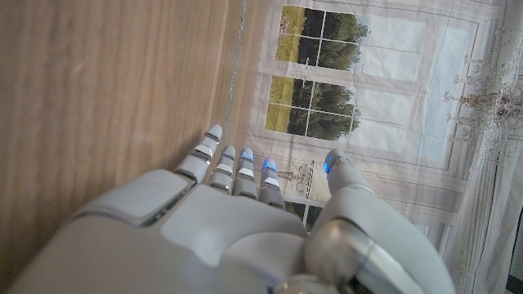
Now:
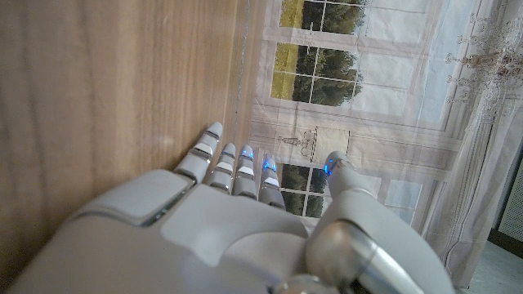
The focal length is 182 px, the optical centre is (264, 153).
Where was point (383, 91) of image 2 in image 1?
[381, 126]
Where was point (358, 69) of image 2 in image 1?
[355, 103]
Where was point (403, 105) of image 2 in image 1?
[402, 142]
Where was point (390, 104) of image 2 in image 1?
[389, 140]
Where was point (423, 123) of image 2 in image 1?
[425, 161]
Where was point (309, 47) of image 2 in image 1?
[305, 81]
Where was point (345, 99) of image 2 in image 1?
[342, 133]
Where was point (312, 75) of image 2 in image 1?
[308, 108]
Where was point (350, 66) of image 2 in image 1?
[347, 101]
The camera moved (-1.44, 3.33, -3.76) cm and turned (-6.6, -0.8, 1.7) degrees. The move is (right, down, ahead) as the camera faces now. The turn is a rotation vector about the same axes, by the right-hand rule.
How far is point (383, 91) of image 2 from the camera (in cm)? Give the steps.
Match in image 1: (381, 126)
Lens distortion: small
With the camera's turn undone = (381, 126) rotated by (6.6, 0.8, -1.7) degrees = (386, 100)
Parallax in y = 100 - 91 = 9 px, too small to triangulate
Depth by eye ≈ 55.8 cm
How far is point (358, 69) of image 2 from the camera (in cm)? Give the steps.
Match in image 1: (355, 103)
Lens distortion: small, but non-square pixels can throw off triangulation
Depth by eye ≈ 55.1 cm
